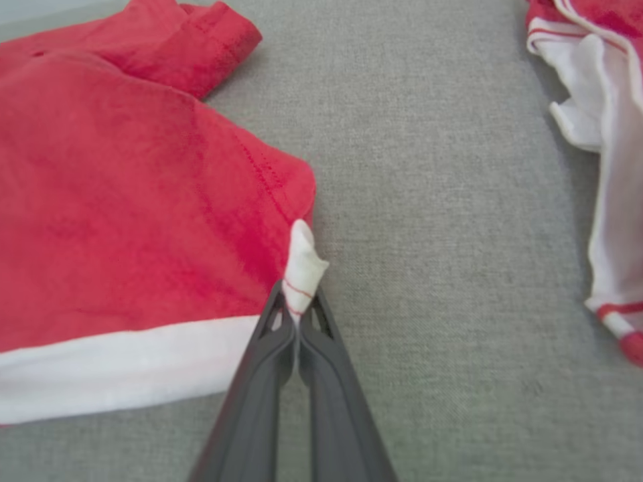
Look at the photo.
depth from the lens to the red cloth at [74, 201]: 14 cm.
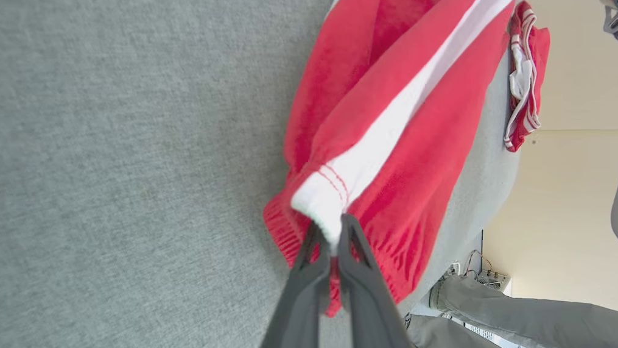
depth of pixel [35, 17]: 10 cm.
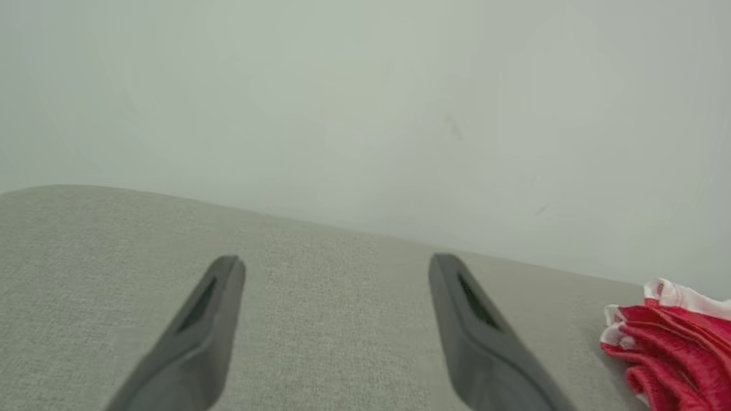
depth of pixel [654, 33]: 56 cm.
